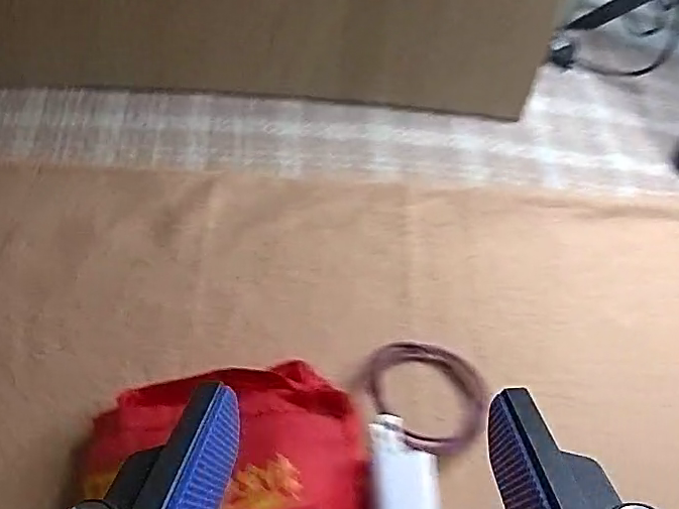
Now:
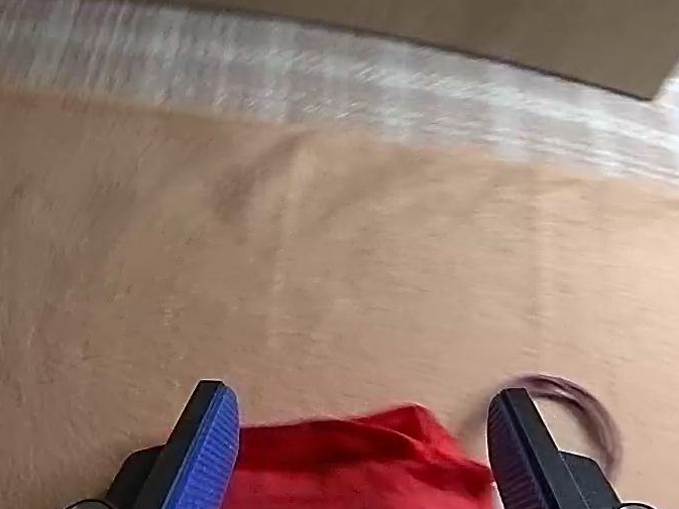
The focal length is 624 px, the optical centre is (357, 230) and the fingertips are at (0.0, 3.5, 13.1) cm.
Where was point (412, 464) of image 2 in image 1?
[282, 391]
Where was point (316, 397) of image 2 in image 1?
[230, 367]
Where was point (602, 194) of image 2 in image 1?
[465, 200]
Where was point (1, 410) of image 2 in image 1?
[0, 390]
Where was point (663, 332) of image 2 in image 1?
[527, 305]
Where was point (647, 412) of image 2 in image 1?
[516, 371]
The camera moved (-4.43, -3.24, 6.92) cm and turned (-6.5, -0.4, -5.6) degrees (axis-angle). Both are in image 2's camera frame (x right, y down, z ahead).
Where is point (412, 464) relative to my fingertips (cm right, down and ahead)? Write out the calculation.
Same point in image 1: (282, 391)
Lens distortion: small
With the camera's turn undone = (282, 391) rotated by (6.5, 0.4, 5.6) degrees = (276, 310)
Disparity in y = 310 - 464 = -154 px
Pixels from centre = 310 - 230 = 80 px
Depth = (focal length × move down - pixels from centre × move ahead) / disparity = (624 × (-3.24) - 80 × 6.92) / (-154) = (-2021.76 - 553.6) / (-154) = -2575.36 / (-154) = 16.7 cm
Right of the camera ≈ 1.5 cm
Down from the camera ≈ 6.6 cm
Offset = (right, down, depth) - fingertips = (1.5, 6.6, 16.7) - (0.0, 3.5, 13.1) = (1.5, 3.1, 3.6) cm
Between the fingers? no
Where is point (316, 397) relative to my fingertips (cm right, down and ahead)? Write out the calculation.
Same point in image 1: (230, 367)
Lens distortion: small
With the camera's turn undone = (230, 367) rotated by (6.5, 0.4, 5.6) degrees = (228, 282)
Disparity in y = 282 - 397 = -115 px
Pixels from centre = 282 - 230 = 52 px
Depth = (focal length × move down - pixels from centre × move ahead) / disparity = (624 × (-3.24) - 52 × 6.92) / (-115) = (-2021.76 - 359.84) / (-115) = -2381.6 / (-115) = 20.7 cm
Right of the camera ≈ -1.4 cm
Down from the camera ≈ 5.7 cm
Offset = (right, down, depth) - fingertips = (-1.4, 5.7, 20.7) - (0.0, 3.5, 13.1) = (-1.4, 2.2, 7.6) cm
Between the fingers? no
